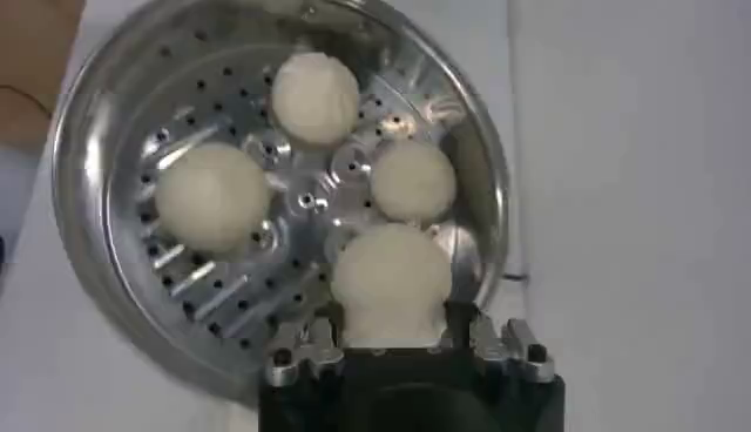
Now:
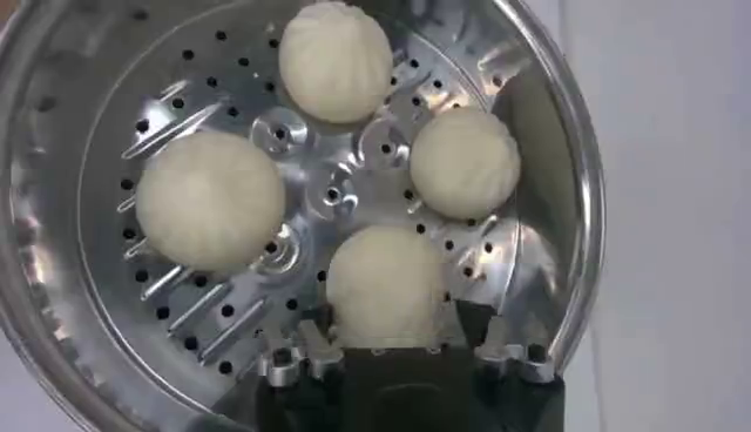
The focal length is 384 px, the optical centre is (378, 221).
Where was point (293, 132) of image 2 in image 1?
[279, 148]
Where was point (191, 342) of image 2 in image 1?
[188, 305]
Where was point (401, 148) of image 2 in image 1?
[364, 167]
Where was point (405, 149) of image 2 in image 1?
[367, 168]
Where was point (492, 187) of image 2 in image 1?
[436, 202]
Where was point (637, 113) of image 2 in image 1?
[568, 155]
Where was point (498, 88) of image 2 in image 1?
[443, 128]
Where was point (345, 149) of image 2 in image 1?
[319, 165]
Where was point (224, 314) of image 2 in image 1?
[215, 285]
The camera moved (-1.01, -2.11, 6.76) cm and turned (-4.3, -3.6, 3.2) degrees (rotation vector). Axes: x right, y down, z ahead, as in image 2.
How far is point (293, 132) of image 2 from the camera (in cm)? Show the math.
Match in image 1: (279, 148)
Lens distortion: small
Corrected for the turn = (279, 148) rotated by (4.3, 3.6, -3.2) degrees = (298, 124)
Shift in y = 124 - 132 = -8 px, too small to triangulate
Estimated depth: about 25.0 cm
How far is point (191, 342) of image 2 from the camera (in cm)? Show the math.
Match in image 1: (188, 305)
Lens distortion: small
Corrected for the turn = (188, 305) rotated by (4.3, 3.6, -3.2) degrees = (224, 283)
Shift in y = 283 - 342 = -59 px
Pixels from centre = 283 - 221 = 62 px
Depth = (focal length * move down - pixels from centre * move ahead) / shift = (384 * (-2.11) - 62 * 6.76) / (-59) = (-810.24 - 419.12) / (-59) = -1229.36 / (-59) = 20.8 cm
